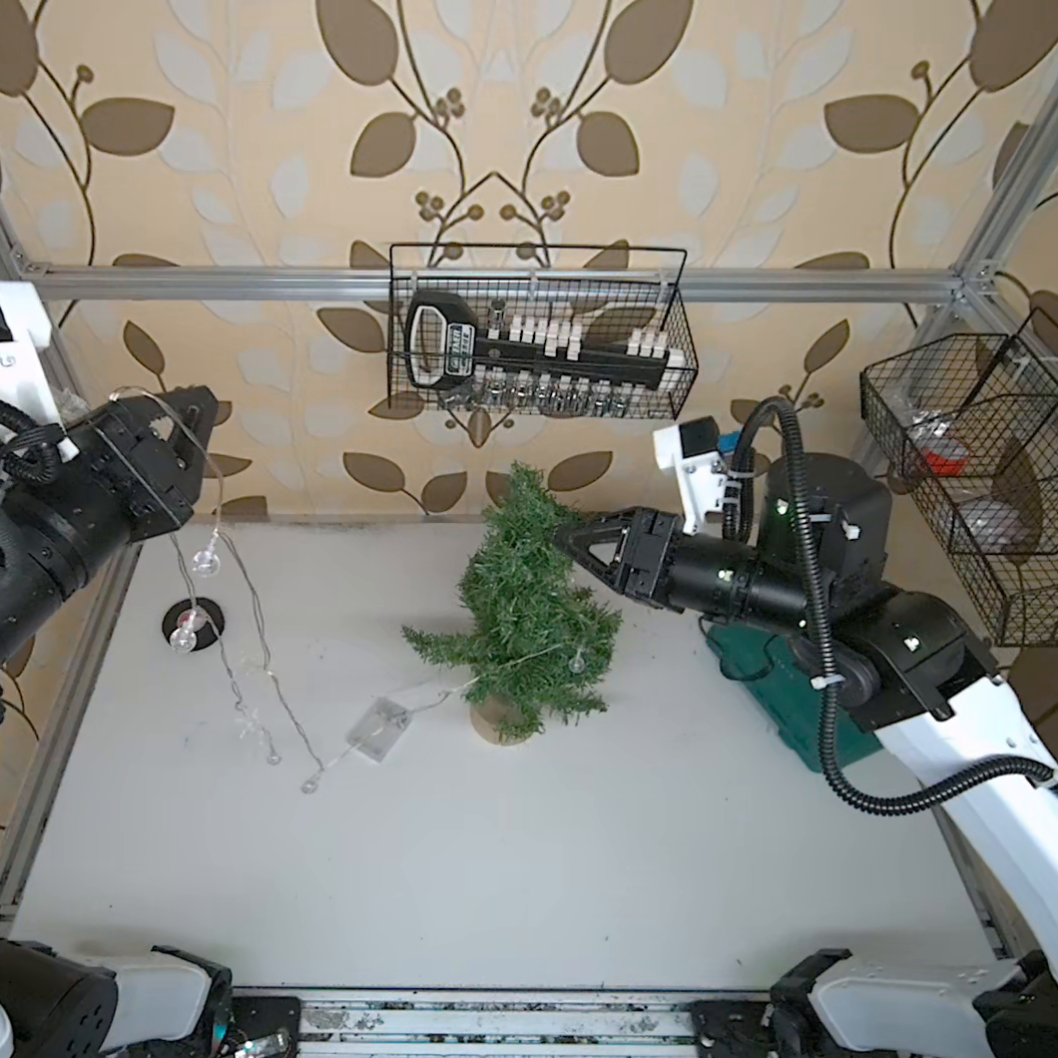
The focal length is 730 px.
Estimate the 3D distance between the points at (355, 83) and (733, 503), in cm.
61.3
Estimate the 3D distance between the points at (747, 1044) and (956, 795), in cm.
48.7
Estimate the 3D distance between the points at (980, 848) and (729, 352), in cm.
78.2
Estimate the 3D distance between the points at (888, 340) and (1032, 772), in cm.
80.5
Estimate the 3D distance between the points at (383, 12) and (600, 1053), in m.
1.074
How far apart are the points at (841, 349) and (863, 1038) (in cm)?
85.0
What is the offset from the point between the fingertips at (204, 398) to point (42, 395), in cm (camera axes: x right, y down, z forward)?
-5.1, 2.3, -9.1
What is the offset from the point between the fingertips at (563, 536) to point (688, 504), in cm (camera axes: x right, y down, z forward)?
7.9, -1.8, -7.2
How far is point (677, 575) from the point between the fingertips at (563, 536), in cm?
11.0
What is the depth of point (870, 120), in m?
0.810
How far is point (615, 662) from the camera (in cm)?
84.9
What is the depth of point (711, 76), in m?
0.783
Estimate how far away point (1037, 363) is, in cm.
80.2
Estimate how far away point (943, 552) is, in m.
0.771
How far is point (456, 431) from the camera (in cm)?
113.8
